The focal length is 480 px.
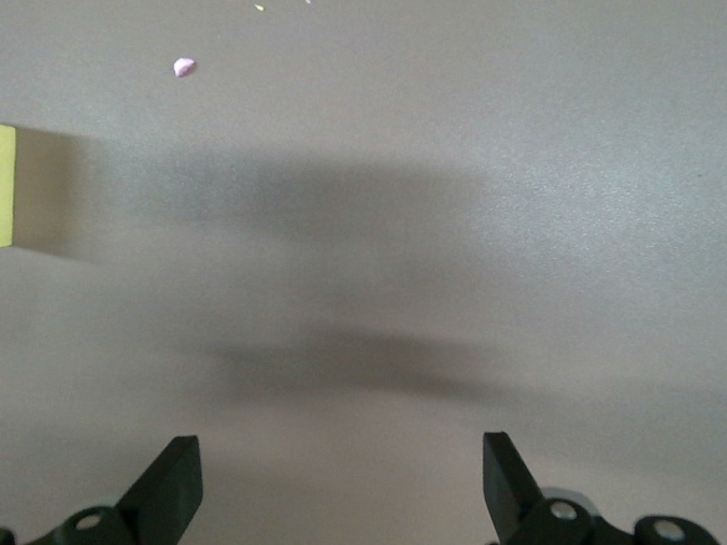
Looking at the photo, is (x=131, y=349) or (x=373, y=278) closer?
(x=373, y=278)

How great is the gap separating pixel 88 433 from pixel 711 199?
13.07 inches

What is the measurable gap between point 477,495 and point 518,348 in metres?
0.078

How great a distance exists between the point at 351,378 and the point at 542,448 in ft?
0.318

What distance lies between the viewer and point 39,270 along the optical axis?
26.2 centimetres

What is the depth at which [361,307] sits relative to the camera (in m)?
0.232

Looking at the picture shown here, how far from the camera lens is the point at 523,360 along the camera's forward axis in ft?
0.727

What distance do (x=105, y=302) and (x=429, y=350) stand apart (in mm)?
172

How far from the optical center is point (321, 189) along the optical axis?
22.7 centimetres

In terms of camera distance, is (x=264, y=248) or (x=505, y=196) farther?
(x=264, y=248)

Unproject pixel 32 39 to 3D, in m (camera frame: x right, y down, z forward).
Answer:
(-0.167, -0.118, 0.243)

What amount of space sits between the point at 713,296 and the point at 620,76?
10.3 cm

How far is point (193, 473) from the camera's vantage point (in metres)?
0.145

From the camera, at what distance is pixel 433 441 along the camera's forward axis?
0.235 metres

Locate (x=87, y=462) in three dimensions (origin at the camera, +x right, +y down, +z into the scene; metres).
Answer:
(-0.156, 0.107, 0.274)

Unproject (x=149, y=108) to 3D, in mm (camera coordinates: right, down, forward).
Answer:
(-105, -81, 237)

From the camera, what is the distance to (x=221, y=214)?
238 mm

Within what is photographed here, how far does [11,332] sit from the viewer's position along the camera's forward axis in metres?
0.271

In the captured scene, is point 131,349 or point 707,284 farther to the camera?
point 131,349

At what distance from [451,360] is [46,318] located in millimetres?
219

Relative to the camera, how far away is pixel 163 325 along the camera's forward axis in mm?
253
